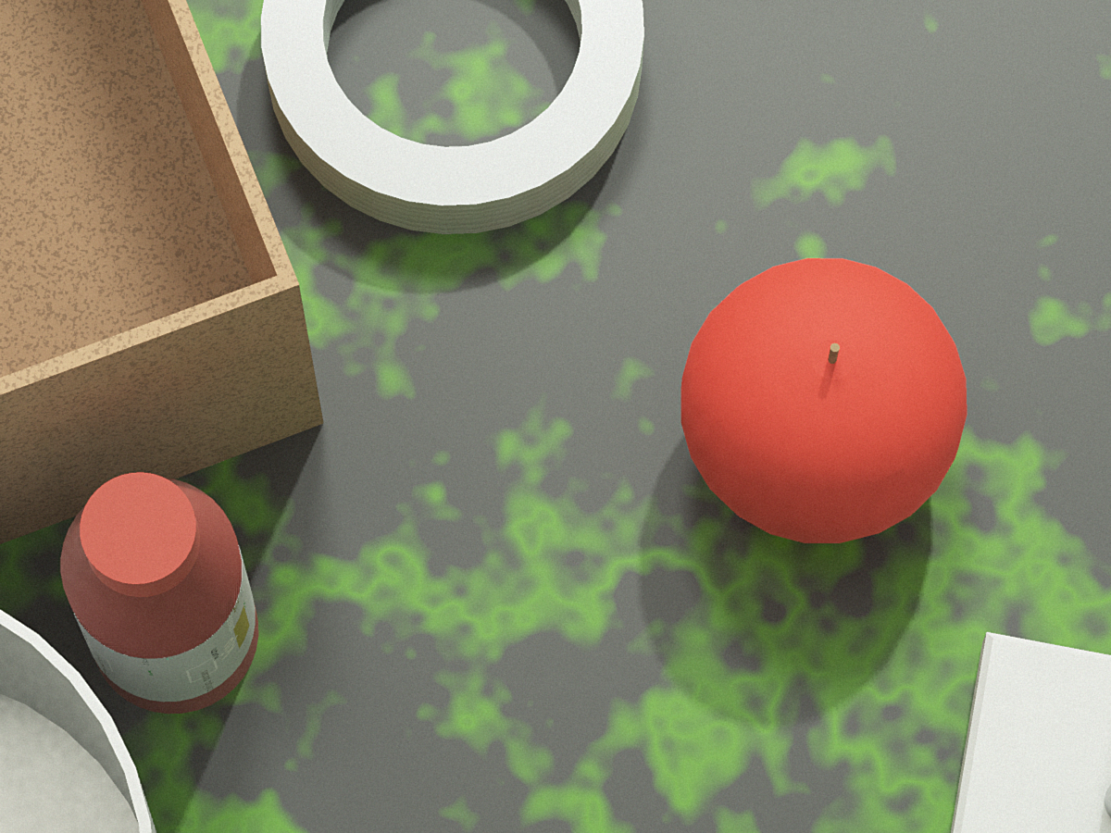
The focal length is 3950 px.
How far away does the bottle near column 160, row 592 sit from the point where this was shot?
1. 1.027 meters 2. 0.471 meters
Answer: 1
How much is the distance from the bottle near column 160, row 592 to the spot at column 929, row 434?
1. 0.101 meters 2. 0.979 meters 3. 0.215 meters 4. 0.459 meters
Answer: 3
Estimate the distance from the camera to the spot at column 78, row 586.
1. 0.475 meters 2. 1.041 meters
Answer: 2
How far off is the spot at column 311, row 150 from whoever took this picture?
1. 1.708 meters 2. 1.143 meters
Answer: 2
